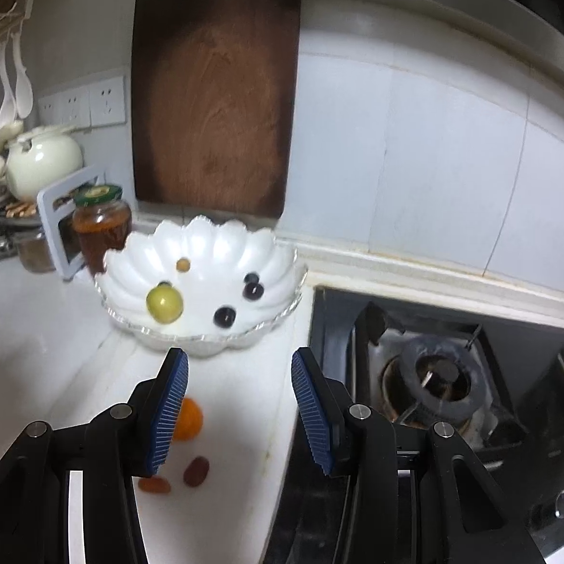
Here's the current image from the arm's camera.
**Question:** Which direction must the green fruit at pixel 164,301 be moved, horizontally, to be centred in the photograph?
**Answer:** right

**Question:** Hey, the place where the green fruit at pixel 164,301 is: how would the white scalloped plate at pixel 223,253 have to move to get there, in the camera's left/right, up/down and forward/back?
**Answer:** left 2.6 in / down 2.7 in / back 5.7 in

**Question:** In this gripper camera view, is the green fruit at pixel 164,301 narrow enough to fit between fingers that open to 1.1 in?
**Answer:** no

